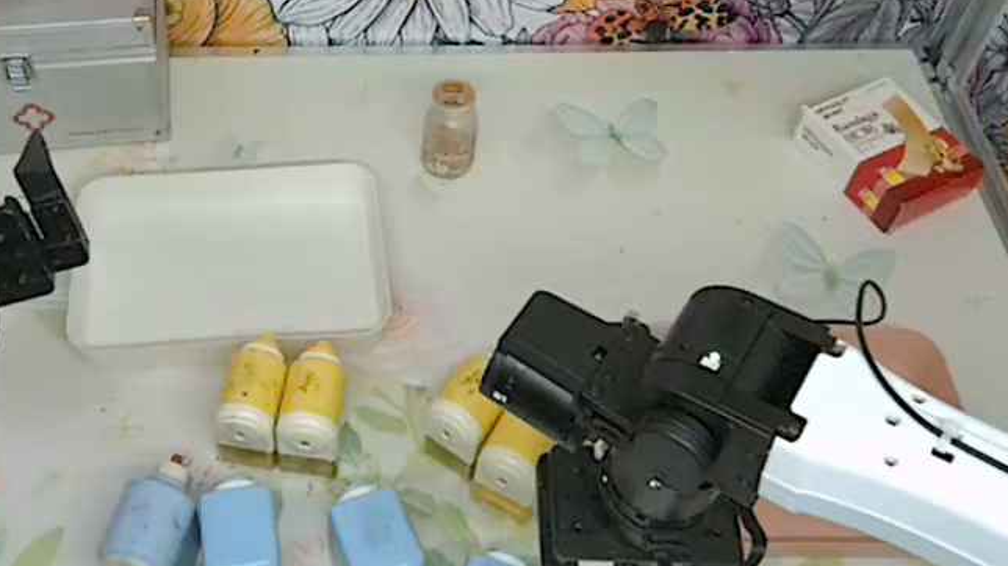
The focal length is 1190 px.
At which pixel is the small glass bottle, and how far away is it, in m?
(450, 130), 1.131 m
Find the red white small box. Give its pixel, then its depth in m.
(897, 169), 1.091 m
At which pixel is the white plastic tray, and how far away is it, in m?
(293, 254), 1.115 m
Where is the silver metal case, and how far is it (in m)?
(5, 36), 1.073 m
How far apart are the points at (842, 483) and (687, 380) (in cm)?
7.2
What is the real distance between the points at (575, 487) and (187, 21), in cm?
73.0
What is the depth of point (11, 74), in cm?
107.1
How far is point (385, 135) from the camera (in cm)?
116.1
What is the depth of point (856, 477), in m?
0.481
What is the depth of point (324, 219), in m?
1.098
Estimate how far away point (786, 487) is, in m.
0.504
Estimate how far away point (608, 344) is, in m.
0.588
